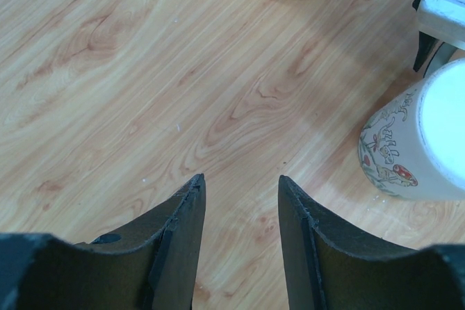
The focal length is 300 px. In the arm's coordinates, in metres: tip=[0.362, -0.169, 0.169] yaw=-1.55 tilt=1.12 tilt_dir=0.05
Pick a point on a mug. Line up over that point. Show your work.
Mug: at (445, 148)
Where the gripper would land: (249, 199)
Error right in the image ≈ 0.134 m
Error up in the image ≈ 0.028 m
Image right, in the arm's axes = (cos(yaw), sin(yaw)) = (cos(-1.55), sin(-1.55)) = (0.021, -1.000)
Image up, in the arm's axes = (-sin(yaw), cos(yaw)) = (1.000, 0.021)
Move = error right × image right + error up × image up = 0.134 × (0.021, -1.000) + 0.028 × (1.000, 0.021) = (0.031, -0.133) m
Goal = tip + move = (0.362, -0.169) + (0.031, -0.133) = (0.393, -0.302) m
Length of the move = √(0.031² + (-0.133)²) = 0.137 m
Lined up before the move (within 0.02 m)? 0.137 ≥ 0.02, so no
